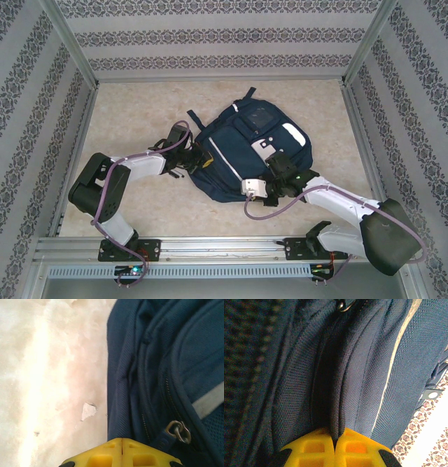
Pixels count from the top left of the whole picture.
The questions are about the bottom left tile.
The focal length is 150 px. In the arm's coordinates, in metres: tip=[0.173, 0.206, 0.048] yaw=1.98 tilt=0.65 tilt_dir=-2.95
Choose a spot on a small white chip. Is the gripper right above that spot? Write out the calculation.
Small white chip: pixel (88, 411)
Where the gripper would land: (114, 438)
Gap right in the picture ≈ -0.024 m
Gap up in the picture ≈ 0.023 m
Picture right, in the arm's axes = (cos(yaw), sin(yaw)) = (cos(1.98), sin(1.98)) = (-0.398, 0.917)
Picture up, in the arm's axes = (-sin(yaw), cos(yaw)) = (-0.917, -0.398)
Move = gap right · picture right + gap up · picture up = -0.024 · (-0.398, 0.917) + 0.023 · (-0.917, -0.398) = (-0.012, -0.031) m
Goal = tip + move = (0.173, 0.206) + (-0.012, -0.031) = (0.161, 0.175) m
Distance to move = √((-0.012)² + (-0.031)²) = 0.033 m
Lined up (within 0.02 m)? 0.033 ≥ 0.02, so no
